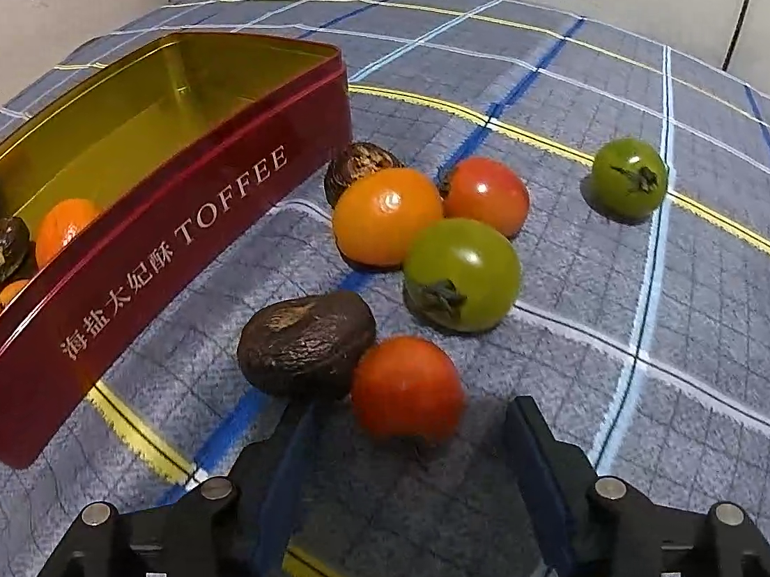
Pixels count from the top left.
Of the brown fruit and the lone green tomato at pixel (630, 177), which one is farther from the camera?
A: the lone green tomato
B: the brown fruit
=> A
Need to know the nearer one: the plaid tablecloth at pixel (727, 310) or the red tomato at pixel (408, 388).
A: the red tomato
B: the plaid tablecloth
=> A
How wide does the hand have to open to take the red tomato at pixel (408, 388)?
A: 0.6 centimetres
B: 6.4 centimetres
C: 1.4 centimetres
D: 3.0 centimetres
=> D
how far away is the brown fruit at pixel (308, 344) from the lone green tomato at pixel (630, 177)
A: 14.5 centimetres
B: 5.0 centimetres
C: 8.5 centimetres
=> A
